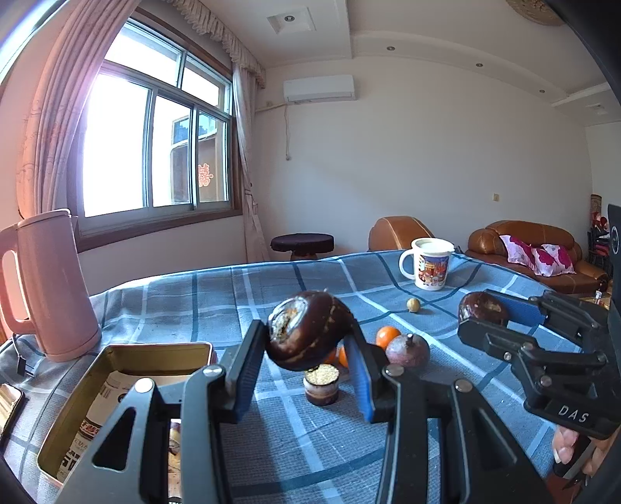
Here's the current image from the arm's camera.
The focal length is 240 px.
<question>Which way, left or right, would the dark brown round fruit seen at [307, 326] travel in the picture if someone kicked it straight away from the small yellow fruit seen at [412, 303]?
Options: right | left</question>
<answer>left</answer>
<question>Mirror the photo across its vertical centre line. From the dark brown round fruit seen at [307, 326], which way is the small yellow fruit seen at [412, 303] now, right or left?
Options: right | left</question>
<answer>left</answer>
